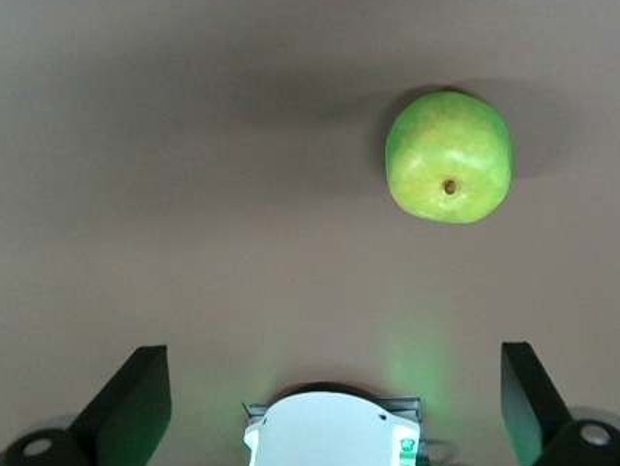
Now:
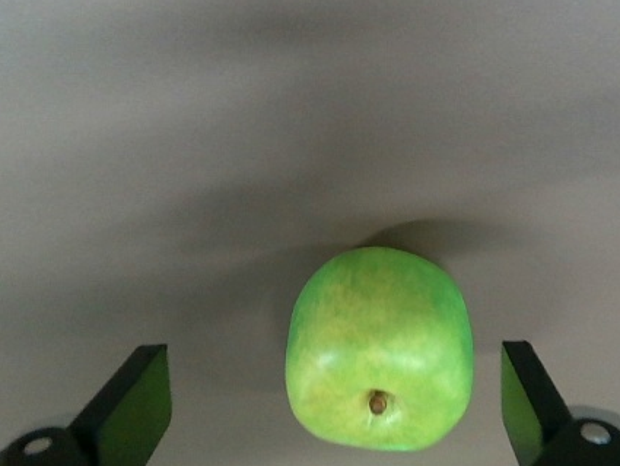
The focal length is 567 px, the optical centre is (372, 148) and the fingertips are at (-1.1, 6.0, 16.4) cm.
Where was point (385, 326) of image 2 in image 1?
[463, 136]
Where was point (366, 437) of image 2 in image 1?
[439, 210]
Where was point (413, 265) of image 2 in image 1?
[478, 103]
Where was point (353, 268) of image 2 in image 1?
[441, 101]
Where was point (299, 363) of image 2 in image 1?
[404, 157]
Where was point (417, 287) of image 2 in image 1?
[483, 115]
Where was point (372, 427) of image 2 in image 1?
[444, 203]
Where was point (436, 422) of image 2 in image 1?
[486, 202]
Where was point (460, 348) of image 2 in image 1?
[507, 156]
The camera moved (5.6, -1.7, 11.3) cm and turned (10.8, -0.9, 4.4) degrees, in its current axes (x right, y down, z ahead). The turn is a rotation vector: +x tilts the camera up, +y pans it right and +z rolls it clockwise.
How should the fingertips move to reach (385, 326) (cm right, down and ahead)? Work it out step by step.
In image 1: (463, 136)
Lens distortion: small
With the camera's turn undone = (463, 136) rotated by (-10.8, 0.9, -4.4) degrees = (476, 236)
Shift in x = 476 − 385 = 91 px
Pixels from centre = 476 − 372 = 104 px
Depth = (focal length × move right − pixels from centre × move ahead) ÷ shift = (567 × 5.6 − 104 × 11.3) ÷ 91 = (3175.2 − 1175.2) ÷ 91 = 2000 ÷ 91 = 22.0 cm
Right of the camera = (x − centre x) × depth ÷ focal length = (385 − 372) × 22.0 ÷ 567 = 0.5 cm
Down from the camera = (y − centre y) × depth ÷ focal length = (326 − 148) × 22.0 ÷ 567 = 6.9 cm
Offset = (right, down, depth) − fingertips = (0.5, 6.9, 22.0) − (-1.1, 6.0, 16.4) = (1.6, 0.9, 5.6) cm
Between the fingers? no
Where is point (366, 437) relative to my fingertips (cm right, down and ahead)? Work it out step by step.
In image 1: (439, 210)
Lens distortion: small
With the camera's turn undone = (439, 210) rotated by (-10.8, 0.9, -4.4) degrees = (460, 316)
Shift in y = 316 − 437 = -121 px
Pixels from centre = 316 − 148 = 168 px
Depth = (focal length × move down − pixels from centre × move ahead) ÷ shift = (567 × (-1.7) − 168 × 11.3) ÷ (-121) = (-963.9 − 1898.4) ÷ (-121) = -2862.3 ÷ (-121) = 23.7 cm
Right of the camera = (x − centre x) × depth ÷ focal length = (366 − 372) × 23.7 ÷ 567 = -0.3 cm
Down from the camera = (y − centre y) × depth ÷ focal length = (437 − 148) × 23.7 ÷ 567 = 12.1 cm
Offset = (right, down, depth) − fingertips = (-0.3, 12.1, 23.7) − (-1.1, 6.0, 16.4) = (0.8, 6.1, 7.3) cm
Between the fingers? no
